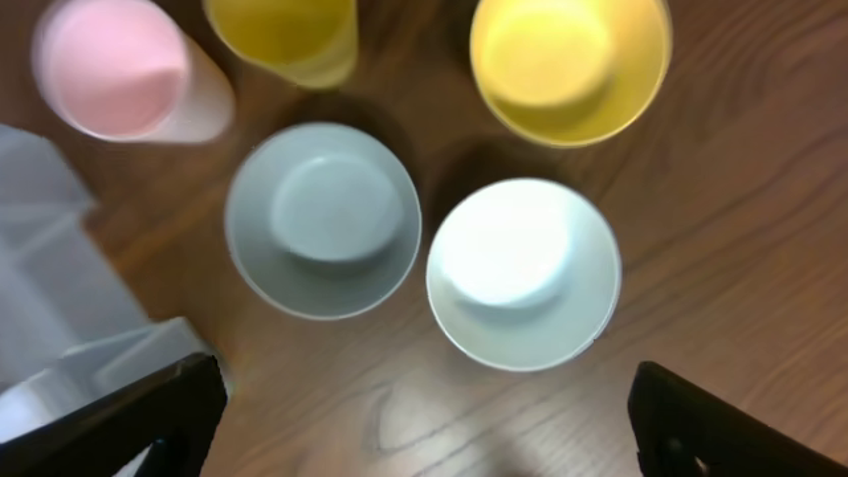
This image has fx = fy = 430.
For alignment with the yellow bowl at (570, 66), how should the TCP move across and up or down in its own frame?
Right by 0.103 meters and up by 0.055 meters

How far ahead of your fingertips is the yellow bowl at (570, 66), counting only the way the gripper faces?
Approximately 0.249 meters

